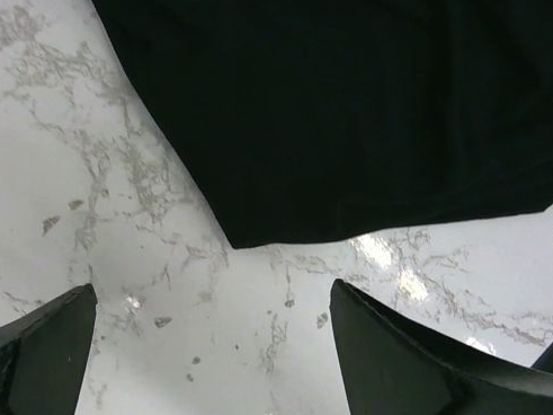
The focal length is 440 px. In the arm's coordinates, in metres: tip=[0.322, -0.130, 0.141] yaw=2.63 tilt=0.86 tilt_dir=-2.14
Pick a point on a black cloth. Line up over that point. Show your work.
Black cloth: pixel (336, 103)
Where the gripper would land: (199, 264)
Gap right in the picture: about 0.085 m
Gap up in the picture: about 0.100 m
Picture right, in the arm's axes = (cos(yaw), sin(yaw)) = (cos(2.63), sin(2.63)) = (-0.872, 0.490)
Picture up, in the arm's axes = (-sin(yaw), cos(yaw)) = (-0.490, -0.872)
Move = gap right * picture right + gap up * picture up = 0.085 * (-0.872, 0.490) + 0.100 * (-0.490, -0.872) = (-0.123, -0.046) m
Goal = tip + move = (0.322, -0.130) + (-0.123, -0.046) = (0.199, -0.176) m
Length of the move = sqrt((-0.123)^2 + (-0.046)^2) = 0.131 m
Already lined up (within 0.02 m)? 0.131 >= 0.02, so no
